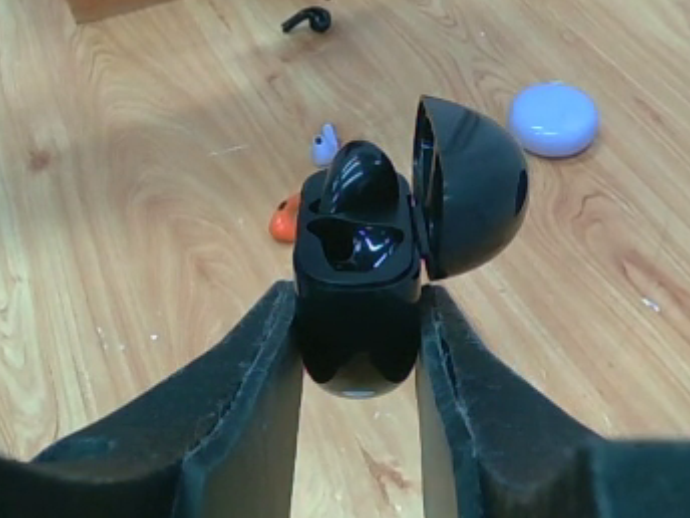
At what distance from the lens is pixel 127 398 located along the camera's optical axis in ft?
1.135

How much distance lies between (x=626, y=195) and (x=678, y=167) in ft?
0.129

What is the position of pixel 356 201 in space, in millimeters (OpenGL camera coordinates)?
(2, 10, -128)

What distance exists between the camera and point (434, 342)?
0.114m

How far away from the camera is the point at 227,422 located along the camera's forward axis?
0.086 metres

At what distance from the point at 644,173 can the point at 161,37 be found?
0.314 metres

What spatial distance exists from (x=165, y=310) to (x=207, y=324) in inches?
0.88

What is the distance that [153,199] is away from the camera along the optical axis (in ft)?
1.369

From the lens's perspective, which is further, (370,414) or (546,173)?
(546,173)

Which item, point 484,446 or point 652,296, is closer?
point 484,446

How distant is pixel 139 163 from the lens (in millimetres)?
435

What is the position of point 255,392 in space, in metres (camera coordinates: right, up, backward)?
(-0.010, -0.016, -0.095)

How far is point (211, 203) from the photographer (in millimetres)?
415

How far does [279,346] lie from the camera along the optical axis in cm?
11.4

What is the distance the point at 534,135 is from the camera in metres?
0.414

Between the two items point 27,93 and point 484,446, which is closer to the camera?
point 484,446

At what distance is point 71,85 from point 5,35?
7.8 cm

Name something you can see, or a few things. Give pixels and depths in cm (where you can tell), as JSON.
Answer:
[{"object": "purple bud", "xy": [325, 143]}, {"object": "black charging case", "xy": [358, 268], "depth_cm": 12.1}, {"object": "orange bud", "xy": [285, 217]}]
